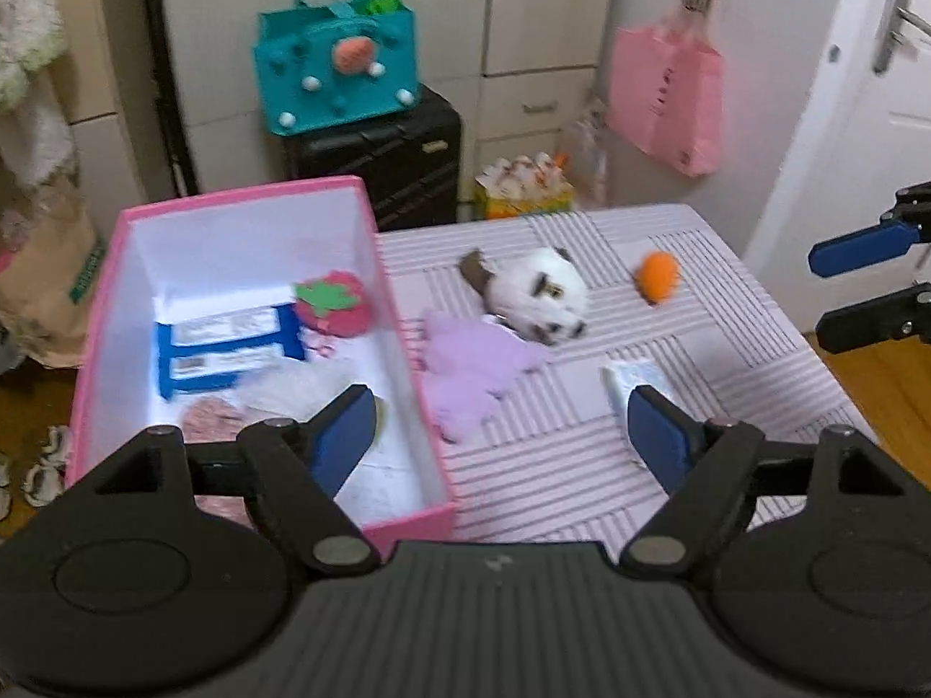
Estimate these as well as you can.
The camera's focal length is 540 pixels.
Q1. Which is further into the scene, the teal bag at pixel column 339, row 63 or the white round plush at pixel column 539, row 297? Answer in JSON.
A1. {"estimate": "teal bag"}

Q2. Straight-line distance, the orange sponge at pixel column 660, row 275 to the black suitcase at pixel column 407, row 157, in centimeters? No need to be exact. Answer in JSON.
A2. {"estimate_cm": 66}

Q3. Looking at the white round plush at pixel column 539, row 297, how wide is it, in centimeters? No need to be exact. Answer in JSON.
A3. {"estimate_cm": 8}

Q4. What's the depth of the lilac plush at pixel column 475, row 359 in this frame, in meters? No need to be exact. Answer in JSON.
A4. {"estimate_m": 0.39}

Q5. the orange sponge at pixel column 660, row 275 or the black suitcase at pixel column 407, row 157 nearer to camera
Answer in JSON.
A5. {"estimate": "orange sponge"}

